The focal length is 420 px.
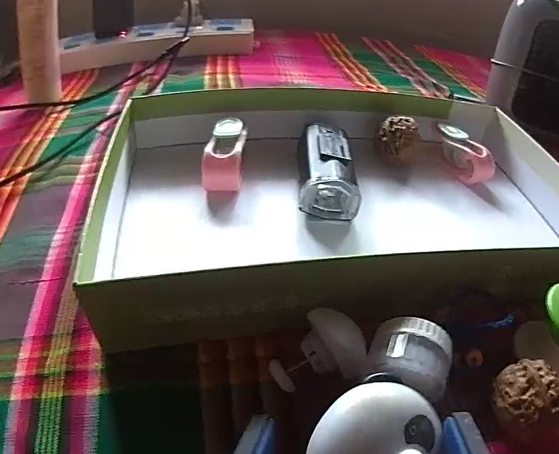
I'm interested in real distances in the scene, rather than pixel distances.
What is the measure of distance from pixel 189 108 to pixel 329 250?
12.1 centimetres

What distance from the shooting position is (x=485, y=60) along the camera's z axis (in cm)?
54.7

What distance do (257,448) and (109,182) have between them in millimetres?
130

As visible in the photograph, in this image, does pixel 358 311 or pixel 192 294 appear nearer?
pixel 192 294

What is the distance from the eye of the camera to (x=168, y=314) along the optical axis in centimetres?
12.9

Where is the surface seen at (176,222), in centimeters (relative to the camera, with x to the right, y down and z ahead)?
(-4.8, -0.3, 19.2)

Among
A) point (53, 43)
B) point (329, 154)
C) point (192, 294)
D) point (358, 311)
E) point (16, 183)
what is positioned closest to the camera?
point (192, 294)

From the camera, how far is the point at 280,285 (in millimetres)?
130

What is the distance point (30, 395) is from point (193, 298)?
0.074m

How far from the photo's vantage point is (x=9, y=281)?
0.540ft

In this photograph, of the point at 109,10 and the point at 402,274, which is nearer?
the point at 402,274

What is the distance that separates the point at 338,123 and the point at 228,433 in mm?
194

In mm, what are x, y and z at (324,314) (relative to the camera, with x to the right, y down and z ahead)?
(14, 28, 130)

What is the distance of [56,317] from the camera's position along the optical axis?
0.151 m

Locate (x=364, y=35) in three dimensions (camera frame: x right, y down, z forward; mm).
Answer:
(112, -294, 580)

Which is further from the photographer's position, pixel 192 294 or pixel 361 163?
pixel 361 163

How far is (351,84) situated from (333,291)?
0.272m

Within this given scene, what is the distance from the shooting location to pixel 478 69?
0.494 m

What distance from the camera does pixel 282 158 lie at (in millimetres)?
239

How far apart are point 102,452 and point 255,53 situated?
1.294ft

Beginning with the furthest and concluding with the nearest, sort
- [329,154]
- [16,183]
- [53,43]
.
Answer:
[53,43]
[16,183]
[329,154]

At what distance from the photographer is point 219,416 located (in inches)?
4.85

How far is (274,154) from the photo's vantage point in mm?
242
